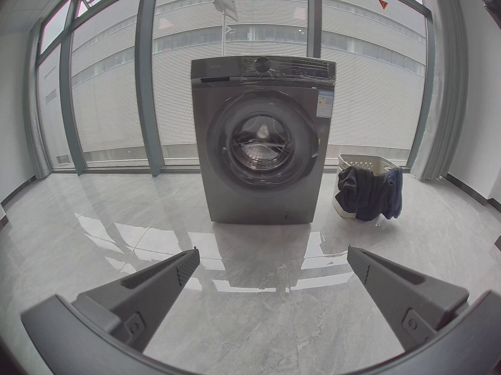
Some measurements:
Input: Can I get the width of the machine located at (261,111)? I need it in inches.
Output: It's about 22.4 in across.
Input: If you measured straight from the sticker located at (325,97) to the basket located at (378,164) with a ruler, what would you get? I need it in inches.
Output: The distance is about 28.7 in.
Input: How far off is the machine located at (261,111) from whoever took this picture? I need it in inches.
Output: 23.9 in from the camera.
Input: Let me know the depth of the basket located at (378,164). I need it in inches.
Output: 39.0 in from the camera.
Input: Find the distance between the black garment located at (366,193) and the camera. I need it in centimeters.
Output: It's about 75.6 cm away.
